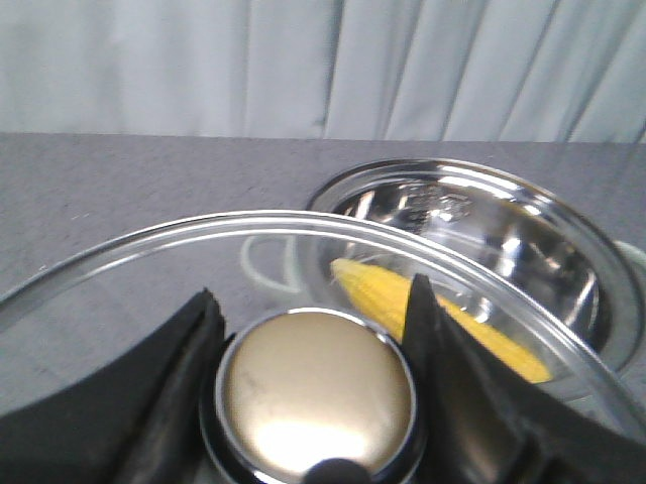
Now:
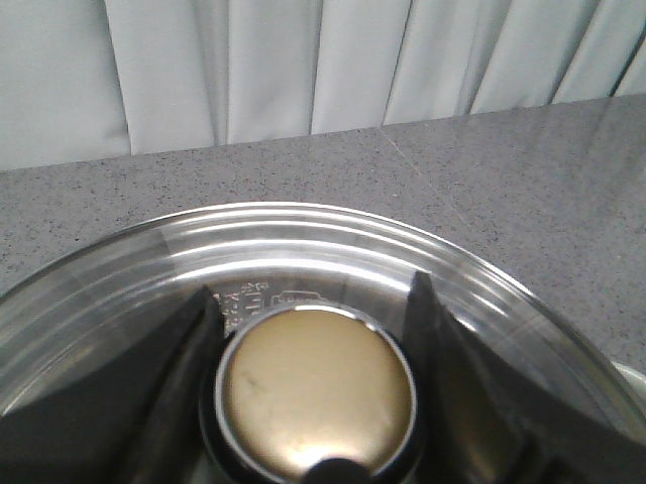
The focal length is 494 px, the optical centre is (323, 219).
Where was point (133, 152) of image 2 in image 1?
[325, 138]
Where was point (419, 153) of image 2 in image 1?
[523, 163]
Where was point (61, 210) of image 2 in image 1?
[285, 165]
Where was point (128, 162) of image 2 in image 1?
[322, 144]
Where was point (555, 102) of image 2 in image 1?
[643, 141]
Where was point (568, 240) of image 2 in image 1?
[632, 231]
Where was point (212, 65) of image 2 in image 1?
[387, 85]
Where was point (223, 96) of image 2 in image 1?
[389, 107]
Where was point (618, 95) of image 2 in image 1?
out of view
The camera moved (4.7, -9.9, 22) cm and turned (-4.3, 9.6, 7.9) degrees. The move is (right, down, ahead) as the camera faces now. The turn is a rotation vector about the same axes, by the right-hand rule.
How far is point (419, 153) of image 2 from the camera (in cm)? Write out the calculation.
Match in image 1: (523, 163)
Lens distortion: small
Without the rotation = (523, 163) rotated by (4.3, -9.6, -7.9) degrees = (423, 108)
Parallax in y = 108 - 153 = -45 px
Pixels from centre = 108 - 219 = -111 px
Depth = (focal length · move down - pixels from centre · move ahead) / parallax = (494 · (-9.9) - (-111) · 22) / (-45) = (-4890.6 - (-2442)) / (-45) = -2448.6 / (-45) = 54.4 cm
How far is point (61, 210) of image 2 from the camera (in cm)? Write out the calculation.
Match in image 1: (285, 165)
Lens distortion: small
Without the rotation = (285, 165) rotated by (4.3, -9.6, -7.9) degrees = (189, 137)
Parallax in x = 189 - 61 = 128 px
Pixels from centre = 189 - 323 = -134 px
Depth = (focal length · move right - pixels from centre · move ahead) / parallax = (494 · 4.7 - (-134) · 22) / 128 = (2321.8 - (-2948)) / 128 = 5269.8 / 128 = 41.2 cm
